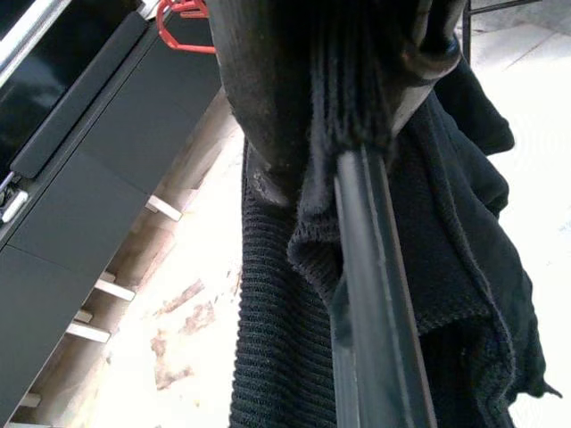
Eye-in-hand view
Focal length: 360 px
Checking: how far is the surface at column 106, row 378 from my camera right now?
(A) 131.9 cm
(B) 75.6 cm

A

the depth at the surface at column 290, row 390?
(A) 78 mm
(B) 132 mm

A

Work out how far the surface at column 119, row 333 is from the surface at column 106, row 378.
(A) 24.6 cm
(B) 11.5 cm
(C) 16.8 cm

C

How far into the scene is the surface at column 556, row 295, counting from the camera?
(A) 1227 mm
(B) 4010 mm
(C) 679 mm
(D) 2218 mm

C

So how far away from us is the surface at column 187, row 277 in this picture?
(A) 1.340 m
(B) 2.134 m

A

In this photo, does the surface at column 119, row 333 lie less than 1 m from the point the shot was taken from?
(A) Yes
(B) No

B

